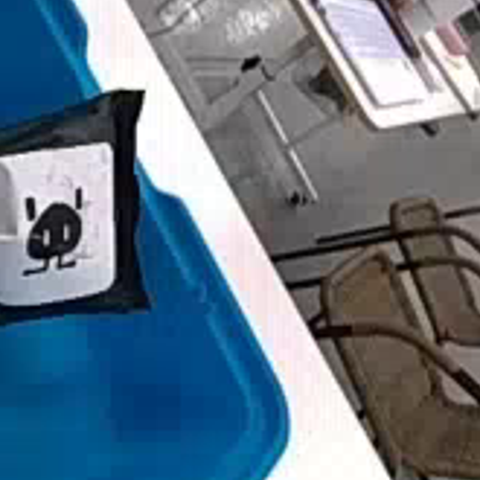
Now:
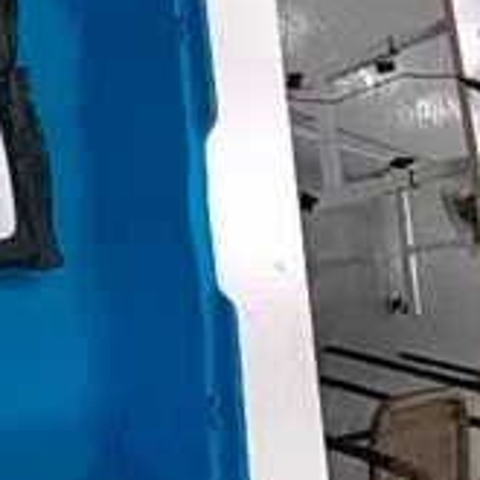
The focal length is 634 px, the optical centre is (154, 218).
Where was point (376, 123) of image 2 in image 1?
[212, 43]
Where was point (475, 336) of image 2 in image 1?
[370, 198]
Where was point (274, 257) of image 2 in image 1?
[187, 164]
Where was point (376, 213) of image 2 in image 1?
[246, 123]
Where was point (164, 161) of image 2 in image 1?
[55, 91]
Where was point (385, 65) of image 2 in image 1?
out of view
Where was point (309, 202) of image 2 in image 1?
hidden
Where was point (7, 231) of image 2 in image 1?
moved
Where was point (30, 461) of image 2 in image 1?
[50, 429]
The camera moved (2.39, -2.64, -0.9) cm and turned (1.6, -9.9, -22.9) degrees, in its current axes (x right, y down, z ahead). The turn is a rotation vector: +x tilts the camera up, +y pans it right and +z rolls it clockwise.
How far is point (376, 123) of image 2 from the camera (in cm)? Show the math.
Same point in image 1: (212, 43)
Lens distortion: small
Corrected for the turn = (212, 43) rotated by (-1.6, 9.9, 22.9) degrees = (385, 114)
Shift in x = 385 - 376 = 9 px, too small to triangulate
Depth: about 238.8 cm
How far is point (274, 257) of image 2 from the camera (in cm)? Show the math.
Same point in image 1: (187, 164)
Lens distortion: small
Corrected for the turn = (187, 164) rotated by (-1.6, 9.9, 22.9) degrees = (311, 220)
Shift in x = 311 - 274 = 37 px
Pixels from centre = 311 - 154 = 157 px
Depth = (focal length * move right - pixels from centre * move ahead) / shift = (634 * 2.39 - 157 * (-0.9)) / 37 = (1515.26 - (-141.3)) / 37 = 1656.56 / 37 = 44.8 cm
